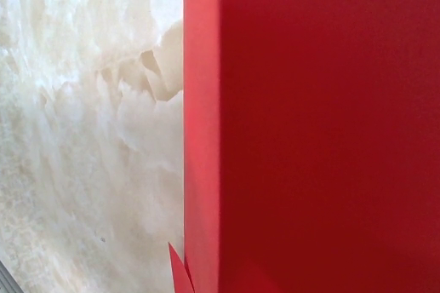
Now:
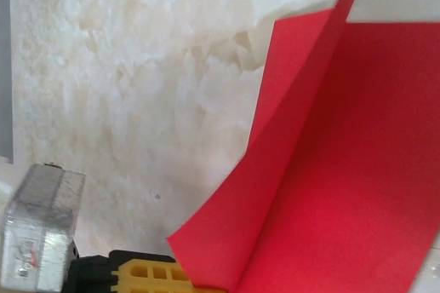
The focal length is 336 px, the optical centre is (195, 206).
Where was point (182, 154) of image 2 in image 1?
[115, 195]
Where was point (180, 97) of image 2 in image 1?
[102, 129]
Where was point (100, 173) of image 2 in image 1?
[48, 207]
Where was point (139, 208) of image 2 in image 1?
[88, 249]
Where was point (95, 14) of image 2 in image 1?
[8, 29]
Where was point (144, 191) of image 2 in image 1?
[89, 231]
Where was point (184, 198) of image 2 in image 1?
[126, 244]
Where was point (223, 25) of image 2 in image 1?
[127, 42]
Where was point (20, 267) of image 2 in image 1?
out of view
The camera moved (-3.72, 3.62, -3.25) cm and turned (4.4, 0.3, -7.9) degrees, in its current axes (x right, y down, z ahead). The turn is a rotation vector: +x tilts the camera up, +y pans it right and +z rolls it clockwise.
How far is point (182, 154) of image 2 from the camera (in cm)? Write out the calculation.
Match in image 1: (115, 195)
Lens distortion: small
Corrected for the turn = (115, 195) rotated by (-4.4, -0.3, 7.9) degrees = (114, 210)
Shift in x = 114 - 182 = -68 px
Pixels from centre = 114 - 195 = -81 px
Depth = (focal length · move right - pixels from centre · move ahead) / shift = (336 · (-3.72) - (-81) · (-3.25)) / (-68) = (-1249.92 - 263.25) / (-68) = -1513.17 / (-68) = 22.3 cm
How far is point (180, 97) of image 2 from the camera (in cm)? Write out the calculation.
Match in image 1: (102, 129)
Lens distortion: small
Corrected for the turn = (102, 129) rotated by (-4.4, -0.3, 7.9) degrees = (111, 144)
Shift in x = 111 - 180 = -69 px
Pixels from centre = 111 - 195 = -84 px
Depth = (focal length · move right - pixels from centre · move ahead) / shift = (336 · (-3.72) - (-84) · (-3.25)) / (-69) = (-1249.92 - 273) / (-69) = -1522.92 / (-69) = 22.1 cm
